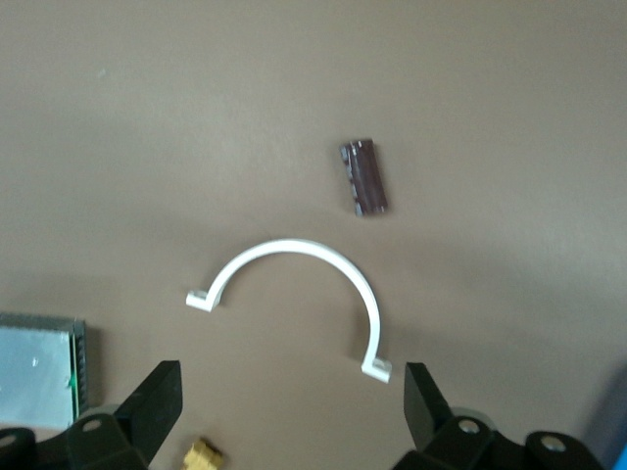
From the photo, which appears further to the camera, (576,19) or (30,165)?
(30,165)

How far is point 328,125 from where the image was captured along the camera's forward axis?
13.44 inches

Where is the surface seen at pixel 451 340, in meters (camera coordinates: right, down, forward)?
(0.124, 0.094, 0.350)

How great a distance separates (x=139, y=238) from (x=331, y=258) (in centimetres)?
19.4

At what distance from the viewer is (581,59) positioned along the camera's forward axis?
0.312 m

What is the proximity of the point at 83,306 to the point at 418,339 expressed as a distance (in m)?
0.339

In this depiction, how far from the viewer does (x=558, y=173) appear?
32.4cm

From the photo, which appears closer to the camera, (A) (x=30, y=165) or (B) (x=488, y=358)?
(B) (x=488, y=358)

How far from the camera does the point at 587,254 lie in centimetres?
32.9

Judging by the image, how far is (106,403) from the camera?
0.400 metres

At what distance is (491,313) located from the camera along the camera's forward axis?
34.3cm

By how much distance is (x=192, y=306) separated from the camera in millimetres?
376

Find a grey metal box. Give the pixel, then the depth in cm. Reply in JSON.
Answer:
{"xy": [39, 368], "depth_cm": 36.1}

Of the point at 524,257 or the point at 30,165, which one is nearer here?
the point at 524,257

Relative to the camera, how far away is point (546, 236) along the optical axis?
0.331 metres

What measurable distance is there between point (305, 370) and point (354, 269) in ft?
0.370

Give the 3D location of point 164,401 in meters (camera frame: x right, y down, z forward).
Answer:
(-0.055, 0.059, 0.135)

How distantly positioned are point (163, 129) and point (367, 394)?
0.320m

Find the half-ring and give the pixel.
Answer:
[304,247]
